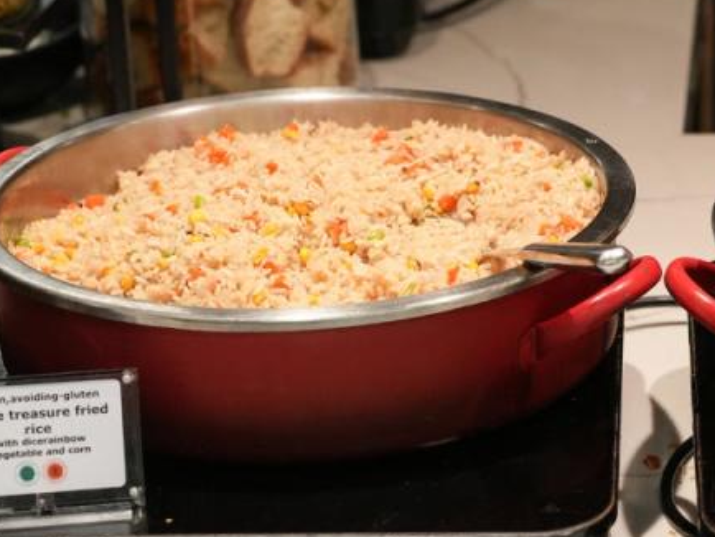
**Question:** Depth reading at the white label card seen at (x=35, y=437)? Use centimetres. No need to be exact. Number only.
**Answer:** 148

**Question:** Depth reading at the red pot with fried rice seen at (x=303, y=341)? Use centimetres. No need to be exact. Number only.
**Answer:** 147

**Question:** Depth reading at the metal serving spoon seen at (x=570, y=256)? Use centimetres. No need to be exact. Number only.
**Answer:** 150

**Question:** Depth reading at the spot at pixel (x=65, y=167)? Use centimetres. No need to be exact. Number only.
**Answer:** 168

